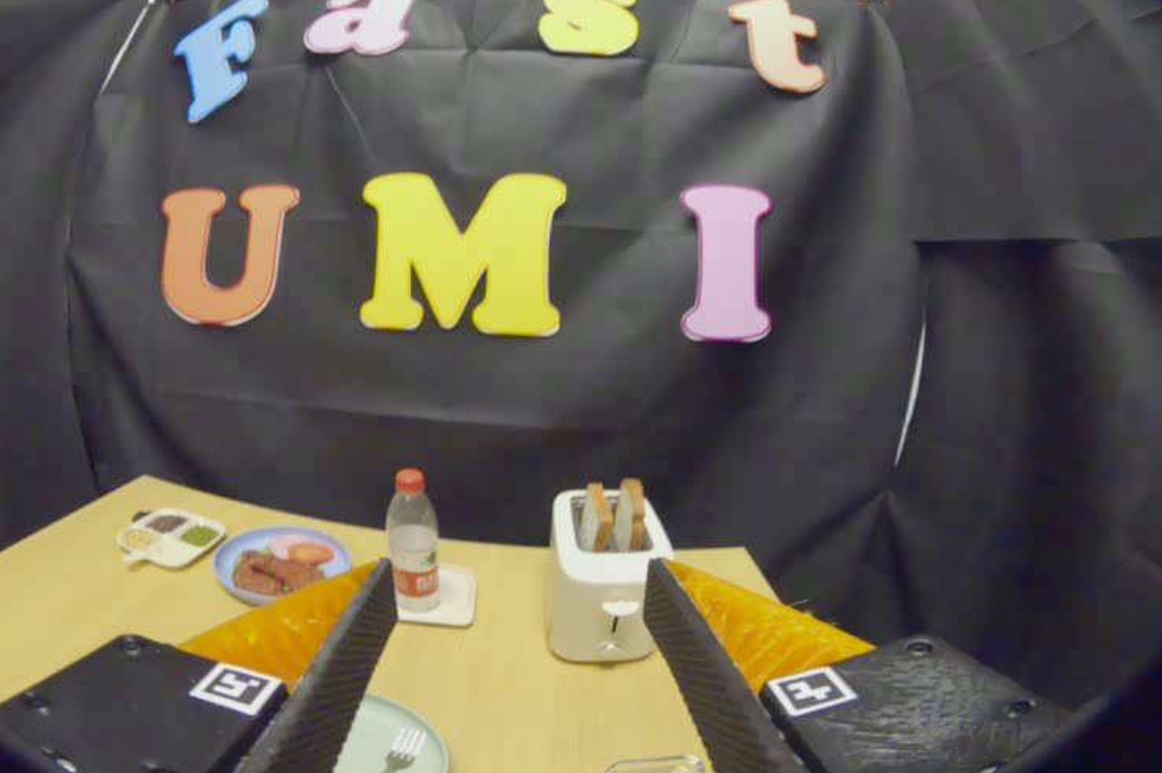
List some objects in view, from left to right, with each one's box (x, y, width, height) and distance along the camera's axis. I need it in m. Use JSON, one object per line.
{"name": "colorful foam letter", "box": [161, 185, 139, 142], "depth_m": 0.845}
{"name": "brown steak", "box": [232, 551, 92, 44], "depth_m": 0.555}
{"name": "colorful foam letter", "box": [360, 174, 205, 162], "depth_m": 0.853}
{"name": "plastic bottle with red cap", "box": [385, 469, 54, 143], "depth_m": 0.546}
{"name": "white square coaster", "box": [398, 563, 79, 63], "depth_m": 0.571}
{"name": "white toaster", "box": [546, 489, 127, 174], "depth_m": 0.444}
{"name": "colorful foam letter", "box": [680, 185, 90, 157], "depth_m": 0.831}

